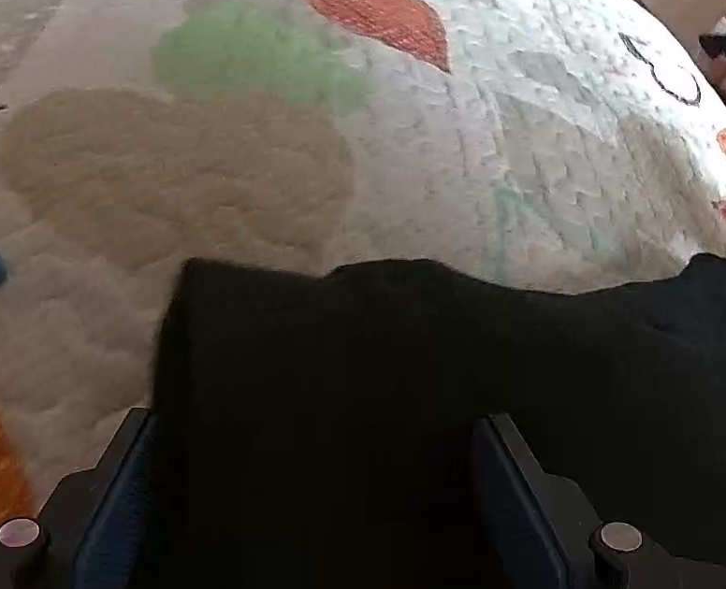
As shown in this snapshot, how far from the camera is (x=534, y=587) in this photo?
0.078m

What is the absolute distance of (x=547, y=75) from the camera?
35.0 cm

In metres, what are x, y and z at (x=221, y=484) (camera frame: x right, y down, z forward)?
(-0.028, 0.038, 0.108)

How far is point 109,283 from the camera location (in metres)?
0.154

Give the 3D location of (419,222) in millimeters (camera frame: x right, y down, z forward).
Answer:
(22, -27, 217)

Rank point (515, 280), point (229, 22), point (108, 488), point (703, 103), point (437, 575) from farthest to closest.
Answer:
point (703, 103) → point (229, 22) → point (515, 280) → point (437, 575) → point (108, 488)

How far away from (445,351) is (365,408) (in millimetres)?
26

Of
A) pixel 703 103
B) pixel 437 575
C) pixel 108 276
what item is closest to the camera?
pixel 437 575

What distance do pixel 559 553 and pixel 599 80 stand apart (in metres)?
0.395

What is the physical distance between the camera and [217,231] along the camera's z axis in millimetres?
179

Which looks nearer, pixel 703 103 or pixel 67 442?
pixel 67 442

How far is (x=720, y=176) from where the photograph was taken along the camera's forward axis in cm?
37.5

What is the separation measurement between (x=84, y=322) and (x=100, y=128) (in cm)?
8.0

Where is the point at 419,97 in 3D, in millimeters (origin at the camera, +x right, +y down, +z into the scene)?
(29, -96, 270)

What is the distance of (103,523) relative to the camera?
0.250ft

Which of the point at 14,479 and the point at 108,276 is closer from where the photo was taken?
the point at 14,479

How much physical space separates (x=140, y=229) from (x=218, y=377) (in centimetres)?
7.3

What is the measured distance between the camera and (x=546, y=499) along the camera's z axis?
3.47 inches

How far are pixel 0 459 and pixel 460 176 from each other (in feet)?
0.670

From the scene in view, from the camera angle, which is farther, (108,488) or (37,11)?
(37,11)

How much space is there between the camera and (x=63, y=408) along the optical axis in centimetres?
12.9

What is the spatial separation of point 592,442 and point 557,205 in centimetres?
14.9

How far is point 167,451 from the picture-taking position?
111 millimetres
